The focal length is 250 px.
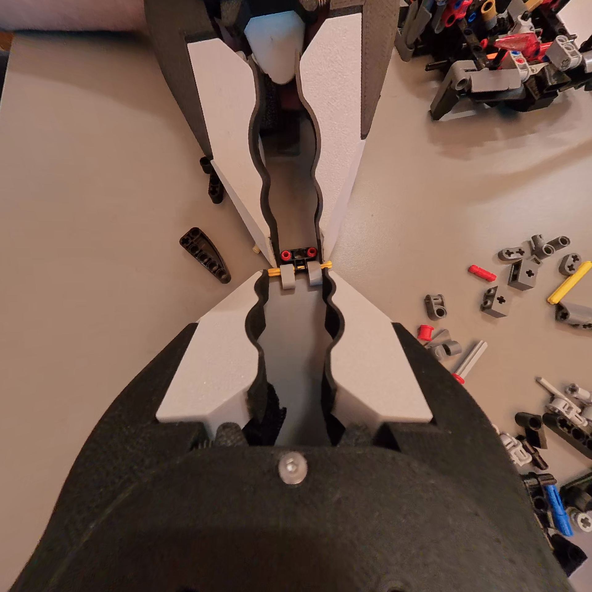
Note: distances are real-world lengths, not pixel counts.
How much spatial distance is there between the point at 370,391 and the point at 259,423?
0.085 meters

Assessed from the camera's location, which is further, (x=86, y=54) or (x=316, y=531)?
(x=86, y=54)

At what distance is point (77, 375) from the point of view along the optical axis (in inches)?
5.51

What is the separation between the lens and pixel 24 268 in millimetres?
155

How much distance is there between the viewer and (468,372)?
0.138 m

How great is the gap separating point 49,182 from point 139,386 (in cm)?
19.2

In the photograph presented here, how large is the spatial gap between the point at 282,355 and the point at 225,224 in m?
0.093

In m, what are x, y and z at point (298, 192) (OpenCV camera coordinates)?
(0.002, -0.072, 0.172)

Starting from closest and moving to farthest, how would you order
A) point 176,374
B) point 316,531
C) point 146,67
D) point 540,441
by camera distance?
point 316,531 → point 176,374 → point 540,441 → point 146,67

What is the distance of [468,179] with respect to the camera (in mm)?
175

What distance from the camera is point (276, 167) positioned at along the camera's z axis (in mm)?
176

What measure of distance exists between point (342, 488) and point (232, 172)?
126mm

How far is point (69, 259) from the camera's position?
0.157 m

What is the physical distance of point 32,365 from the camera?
0.141 meters

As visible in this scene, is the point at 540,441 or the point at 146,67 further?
the point at 146,67

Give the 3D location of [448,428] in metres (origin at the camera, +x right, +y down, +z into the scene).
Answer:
(0.037, 0.032, 0.060)

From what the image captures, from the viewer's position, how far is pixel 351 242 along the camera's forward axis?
16.3 centimetres

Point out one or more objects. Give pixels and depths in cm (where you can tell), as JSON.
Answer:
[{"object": "black beam", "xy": [298, 254], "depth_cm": 15.6}, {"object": "partly built model", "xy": [512, 57]}]
